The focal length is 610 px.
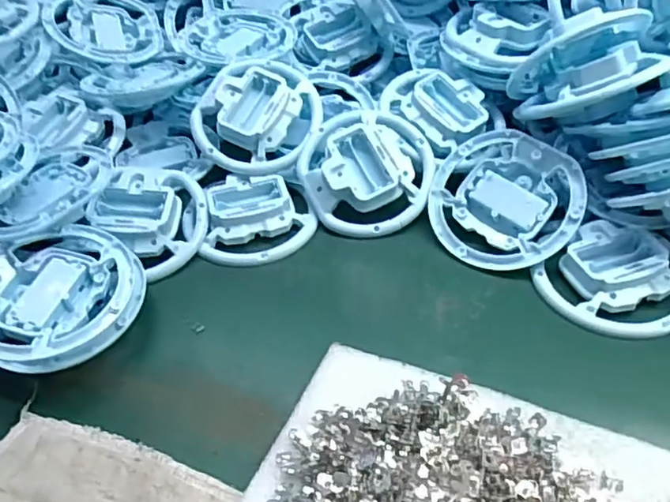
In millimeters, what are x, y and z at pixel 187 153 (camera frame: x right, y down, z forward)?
(-127, -84, 526)

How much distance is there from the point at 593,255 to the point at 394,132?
0.563 feet

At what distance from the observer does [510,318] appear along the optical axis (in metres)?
0.391

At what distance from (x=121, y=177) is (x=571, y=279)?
326 millimetres

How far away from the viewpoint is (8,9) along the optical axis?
55.0cm

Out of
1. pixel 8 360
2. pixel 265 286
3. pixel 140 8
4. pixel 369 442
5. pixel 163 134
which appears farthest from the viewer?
pixel 140 8

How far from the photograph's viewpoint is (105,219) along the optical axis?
1.440 feet

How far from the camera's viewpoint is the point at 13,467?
1.089 feet

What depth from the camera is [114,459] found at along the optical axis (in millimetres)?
330

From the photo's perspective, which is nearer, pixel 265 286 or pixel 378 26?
pixel 265 286

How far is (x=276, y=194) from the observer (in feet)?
1.535

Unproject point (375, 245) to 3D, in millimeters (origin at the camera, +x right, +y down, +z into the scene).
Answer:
(30, -4, 446)

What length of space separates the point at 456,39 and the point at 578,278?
23.3cm

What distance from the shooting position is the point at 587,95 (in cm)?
41.2

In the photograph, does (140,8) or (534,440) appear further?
(140,8)

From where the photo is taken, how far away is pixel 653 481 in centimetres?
30.3

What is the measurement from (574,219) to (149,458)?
0.306 m

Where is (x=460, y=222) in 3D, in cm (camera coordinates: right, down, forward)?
(9.2, -2.1, 44.6)

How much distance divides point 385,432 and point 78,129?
1.184ft

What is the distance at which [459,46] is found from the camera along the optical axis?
510 millimetres

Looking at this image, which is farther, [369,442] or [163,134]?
[163,134]

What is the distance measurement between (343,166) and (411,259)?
0.285 ft

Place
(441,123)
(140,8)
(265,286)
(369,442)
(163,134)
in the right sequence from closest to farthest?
(369,442) → (265,286) → (441,123) → (163,134) → (140,8)
